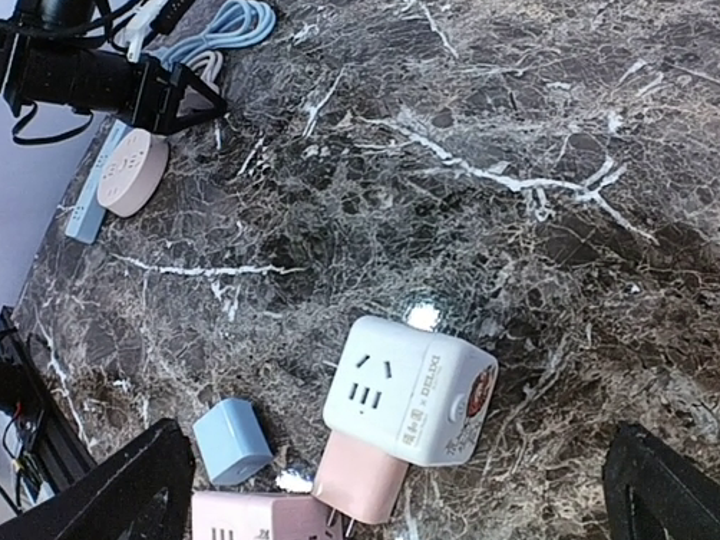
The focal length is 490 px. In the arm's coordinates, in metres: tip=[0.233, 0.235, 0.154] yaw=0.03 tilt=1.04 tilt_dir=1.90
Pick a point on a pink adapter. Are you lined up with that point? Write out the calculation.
Pink adapter: pixel (228, 520)
Spot straight below the gripper: (540, 454)
Gap right in the image: about -0.140 m
Gap up in the image: about -0.036 m
Image right, in the arm's axes = (cos(yaw), sin(yaw)) = (cos(0.03), sin(0.03)) = (1.000, 0.030)
Image up, in the arm's axes = (-sin(yaw), cos(yaw)) = (-0.030, 1.000)
Move = gap right * image right + gap up * image up = -0.140 * (1.000, 0.030) + (-0.036) * (-0.030, 1.000) = (-0.139, -0.040) m
New position = tip + move = (0.233, 0.235) + (-0.139, -0.040) = (0.094, 0.195) m
Distance to move = sqrt((-0.139)^2 + (-0.040)^2) = 0.145 m
Lined up (within 0.02 m)? 0.145 >= 0.02, so no
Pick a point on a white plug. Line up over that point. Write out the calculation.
White plug: pixel (409, 392)
Spot straight below the gripper: (540, 454)
Gap right in the image: about -0.041 m
Gap up in the image: about 0.029 m
Image right, in the arm's axes = (cos(yaw), sin(yaw)) = (cos(0.03), sin(0.03)) = (1.000, 0.030)
Image up, in the arm's axes = (-sin(yaw), cos(yaw)) = (-0.030, 1.000)
Move = gap right * image right + gap up * image up = -0.041 * (1.000, 0.030) + 0.029 * (-0.030, 1.000) = (-0.042, 0.028) m
New position = tip + move = (0.233, 0.235) + (-0.042, 0.028) = (0.191, 0.263) m
Distance to move = sqrt((-0.042)^2 + 0.028^2) = 0.050 m
Lined up to begin with (within 0.02 m)? 0.050 >= 0.02, so no
